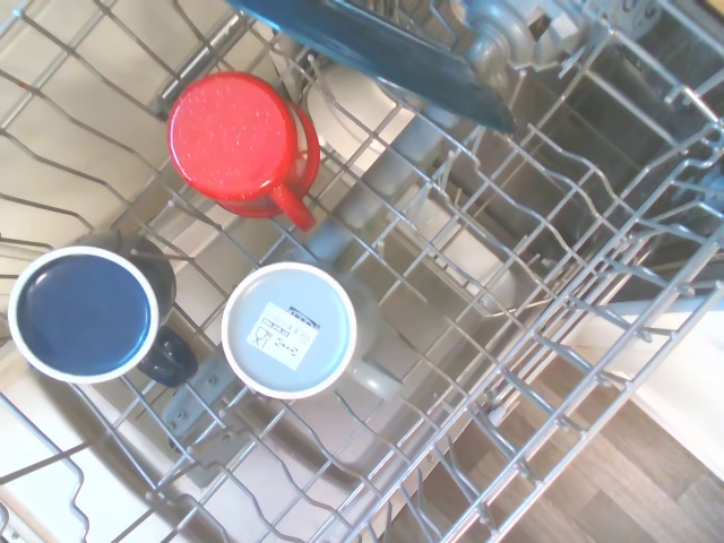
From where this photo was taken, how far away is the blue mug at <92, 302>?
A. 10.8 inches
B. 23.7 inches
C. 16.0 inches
C.
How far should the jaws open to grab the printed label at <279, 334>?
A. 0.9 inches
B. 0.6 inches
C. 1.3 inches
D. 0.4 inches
C.
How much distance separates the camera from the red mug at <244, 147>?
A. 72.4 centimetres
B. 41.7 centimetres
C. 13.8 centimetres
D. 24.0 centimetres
B.
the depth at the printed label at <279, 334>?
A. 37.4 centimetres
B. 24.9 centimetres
A.
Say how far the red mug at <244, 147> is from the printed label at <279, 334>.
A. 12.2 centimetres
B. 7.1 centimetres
A.
